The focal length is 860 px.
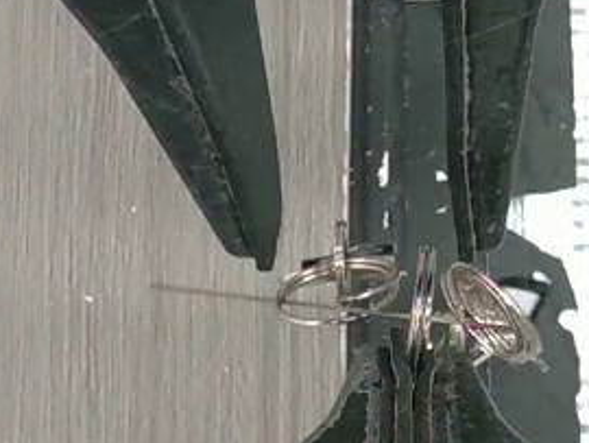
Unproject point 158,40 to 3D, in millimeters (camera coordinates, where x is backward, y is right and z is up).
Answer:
(-95, -14, 19)

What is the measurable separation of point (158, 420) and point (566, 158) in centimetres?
23.8

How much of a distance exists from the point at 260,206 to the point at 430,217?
11.94 inches

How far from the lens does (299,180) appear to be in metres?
0.435

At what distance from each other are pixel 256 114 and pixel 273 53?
32.8cm

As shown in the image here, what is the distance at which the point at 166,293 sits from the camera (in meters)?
0.439

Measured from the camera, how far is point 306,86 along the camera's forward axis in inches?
17.36

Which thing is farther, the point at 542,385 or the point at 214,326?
the point at 214,326

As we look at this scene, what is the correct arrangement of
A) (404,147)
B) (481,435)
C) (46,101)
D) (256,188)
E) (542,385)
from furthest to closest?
1. (46,101)
2. (404,147)
3. (542,385)
4. (256,188)
5. (481,435)

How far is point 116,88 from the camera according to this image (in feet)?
1.505

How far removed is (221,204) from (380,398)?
0.033 meters

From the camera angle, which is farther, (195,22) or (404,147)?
(404,147)

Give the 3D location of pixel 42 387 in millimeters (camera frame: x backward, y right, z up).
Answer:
(-444, -122, -82)

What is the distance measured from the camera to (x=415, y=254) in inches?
16.49

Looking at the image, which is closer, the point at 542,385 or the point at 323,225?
the point at 542,385

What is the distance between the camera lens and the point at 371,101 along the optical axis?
43.4cm

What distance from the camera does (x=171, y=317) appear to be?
437 millimetres

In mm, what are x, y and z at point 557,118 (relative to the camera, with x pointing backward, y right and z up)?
(-413, 130, 51)

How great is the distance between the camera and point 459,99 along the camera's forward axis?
0.097 m

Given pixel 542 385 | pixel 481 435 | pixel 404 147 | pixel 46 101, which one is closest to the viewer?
pixel 481 435

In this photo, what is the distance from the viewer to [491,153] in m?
0.102

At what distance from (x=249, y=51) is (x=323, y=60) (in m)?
0.321

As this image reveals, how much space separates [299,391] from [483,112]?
13.30 inches
